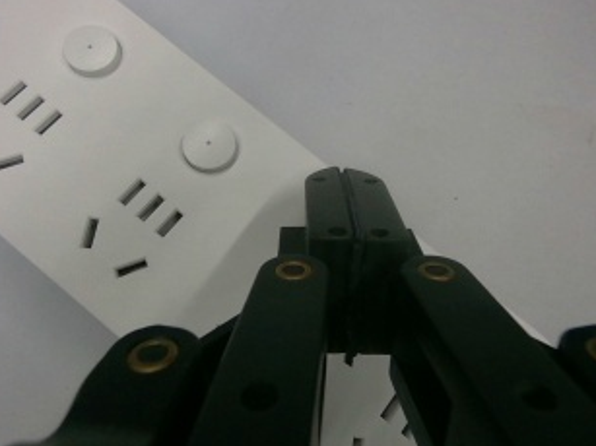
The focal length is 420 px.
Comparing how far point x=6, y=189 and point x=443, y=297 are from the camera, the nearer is point x=443, y=297.
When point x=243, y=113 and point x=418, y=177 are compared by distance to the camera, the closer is point x=243, y=113.
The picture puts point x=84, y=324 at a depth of 13.0 cm.
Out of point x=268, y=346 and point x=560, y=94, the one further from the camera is point x=560, y=94.
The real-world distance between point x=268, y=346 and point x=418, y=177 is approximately 10.7 cm.
